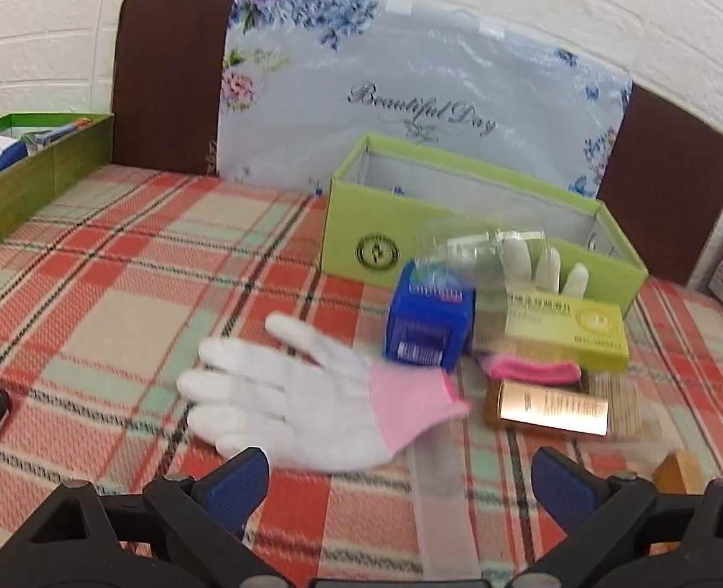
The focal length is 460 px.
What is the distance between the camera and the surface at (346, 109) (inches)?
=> Around 20.0in.
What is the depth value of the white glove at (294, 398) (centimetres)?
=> Roughly 27.0cm.
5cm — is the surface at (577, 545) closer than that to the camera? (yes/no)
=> no
